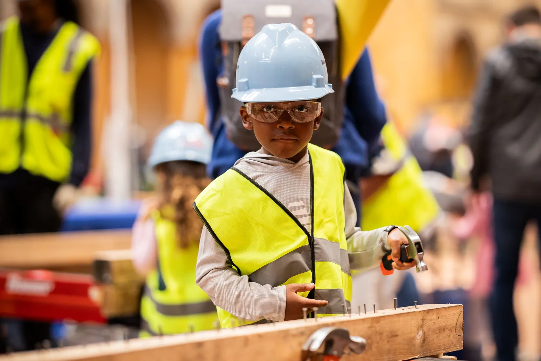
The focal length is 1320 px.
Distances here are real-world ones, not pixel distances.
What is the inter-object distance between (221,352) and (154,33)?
23541mm

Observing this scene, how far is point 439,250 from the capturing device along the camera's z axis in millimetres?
9906

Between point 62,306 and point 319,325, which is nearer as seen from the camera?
point 319,325

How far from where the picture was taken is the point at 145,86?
86.8ft

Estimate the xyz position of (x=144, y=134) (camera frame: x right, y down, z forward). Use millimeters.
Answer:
(-2508, -920, 26266)

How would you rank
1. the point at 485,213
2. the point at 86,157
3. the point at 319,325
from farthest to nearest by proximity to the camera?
the point at 485,213
the point at 86,157
the point at 319,325

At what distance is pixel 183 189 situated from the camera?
6195 mm

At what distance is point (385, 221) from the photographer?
6375 millimetres

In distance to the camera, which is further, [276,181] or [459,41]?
[459,41]

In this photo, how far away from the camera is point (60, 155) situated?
862 cm

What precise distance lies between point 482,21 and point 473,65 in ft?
7.47

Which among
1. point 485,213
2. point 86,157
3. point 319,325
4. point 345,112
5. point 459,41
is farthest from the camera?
point 459,41

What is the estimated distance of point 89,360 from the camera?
2527 mm

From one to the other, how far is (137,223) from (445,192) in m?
4.50

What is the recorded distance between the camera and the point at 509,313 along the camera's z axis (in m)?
8.76

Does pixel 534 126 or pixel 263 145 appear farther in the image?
pixel 534 126

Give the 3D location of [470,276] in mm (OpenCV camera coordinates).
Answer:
(1601, 769, 10586)

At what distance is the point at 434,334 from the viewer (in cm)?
356

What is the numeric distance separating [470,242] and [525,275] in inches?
65.9

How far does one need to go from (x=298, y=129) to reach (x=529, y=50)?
5.89 meters

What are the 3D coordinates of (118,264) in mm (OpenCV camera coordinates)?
(-931, 517, 8117)

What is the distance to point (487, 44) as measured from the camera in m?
34.7

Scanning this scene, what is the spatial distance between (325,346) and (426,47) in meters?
25.7
